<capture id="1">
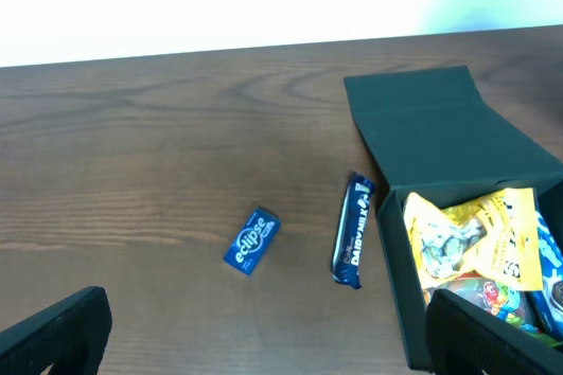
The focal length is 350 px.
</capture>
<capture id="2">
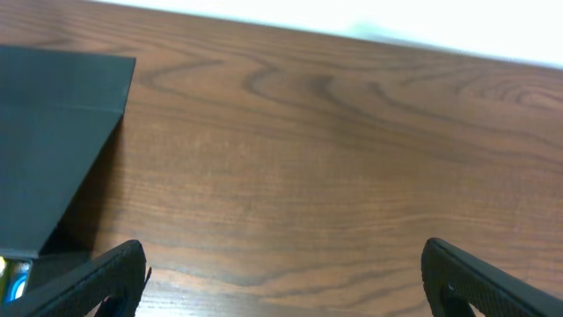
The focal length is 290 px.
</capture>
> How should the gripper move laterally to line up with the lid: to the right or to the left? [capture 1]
right
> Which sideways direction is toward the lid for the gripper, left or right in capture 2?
left
